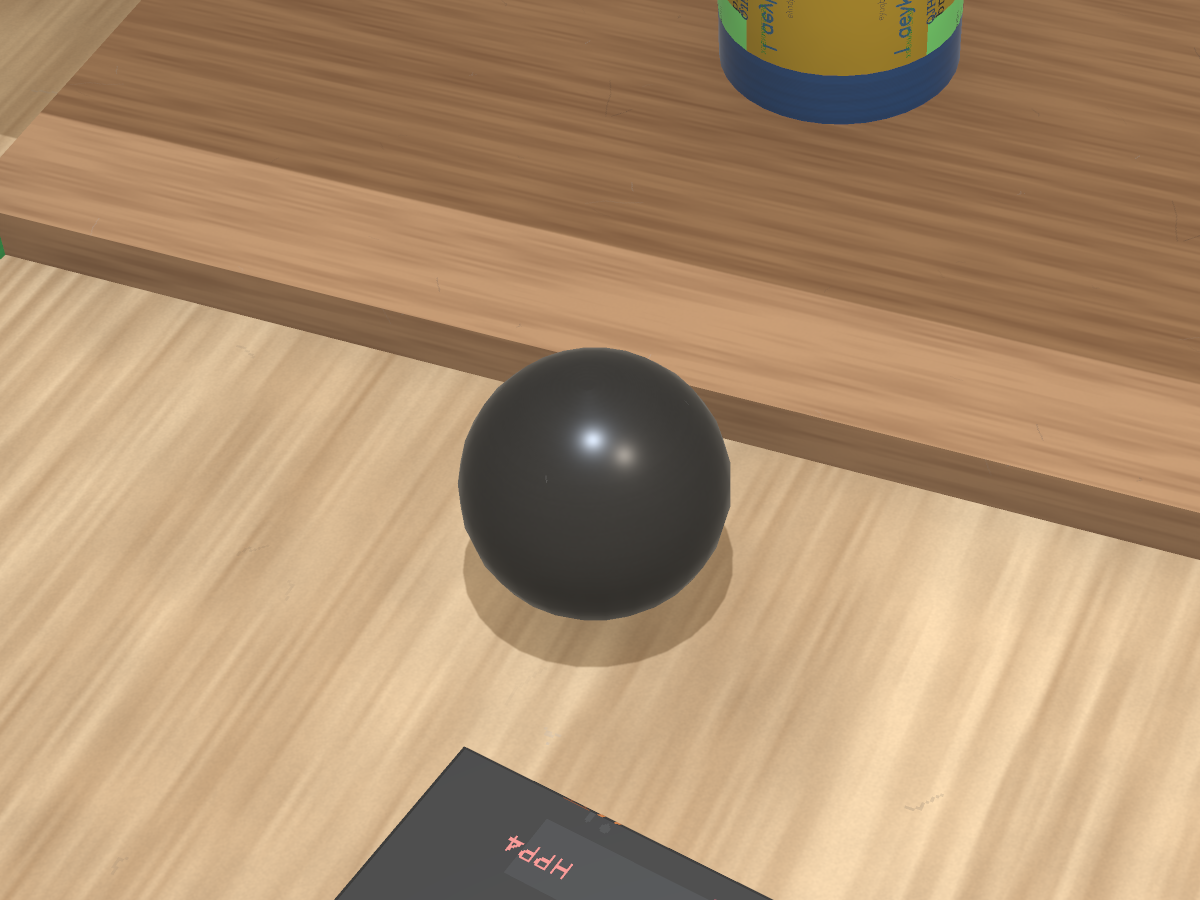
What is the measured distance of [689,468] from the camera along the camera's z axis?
51.5cm

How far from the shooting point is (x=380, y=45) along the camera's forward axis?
2.206 feet

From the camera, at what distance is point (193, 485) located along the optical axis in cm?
58.2

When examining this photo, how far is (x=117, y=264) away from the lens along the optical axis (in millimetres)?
627

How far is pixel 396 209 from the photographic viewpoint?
625 mm

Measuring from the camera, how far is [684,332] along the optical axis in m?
0.59

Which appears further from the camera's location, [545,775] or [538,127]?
[538,127]

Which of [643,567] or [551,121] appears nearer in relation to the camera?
[643,567]

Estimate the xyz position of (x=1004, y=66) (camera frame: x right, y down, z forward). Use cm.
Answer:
(10.3, -9.7, 65.3)

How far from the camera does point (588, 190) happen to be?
2.055ft

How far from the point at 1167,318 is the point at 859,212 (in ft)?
0.26

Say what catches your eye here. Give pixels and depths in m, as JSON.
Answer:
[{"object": "ball", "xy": [594, 484], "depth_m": 0.507}]

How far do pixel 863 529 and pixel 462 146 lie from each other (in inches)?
6.01

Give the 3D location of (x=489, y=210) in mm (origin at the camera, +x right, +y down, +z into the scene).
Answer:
(-27, -58, 623)

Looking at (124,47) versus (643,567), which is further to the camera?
(124,47)

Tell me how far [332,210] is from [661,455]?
0.493 ft

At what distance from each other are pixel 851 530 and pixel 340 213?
15.3 centimetres

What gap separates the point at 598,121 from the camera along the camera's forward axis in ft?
2.12
